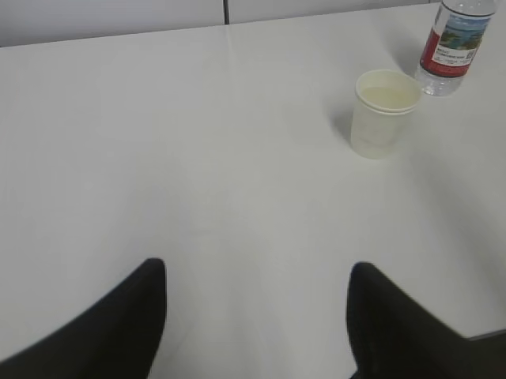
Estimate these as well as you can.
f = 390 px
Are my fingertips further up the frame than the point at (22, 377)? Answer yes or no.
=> Yes
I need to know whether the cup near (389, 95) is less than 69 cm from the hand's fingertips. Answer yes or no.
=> Yes
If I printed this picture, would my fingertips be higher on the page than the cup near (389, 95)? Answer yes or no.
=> No
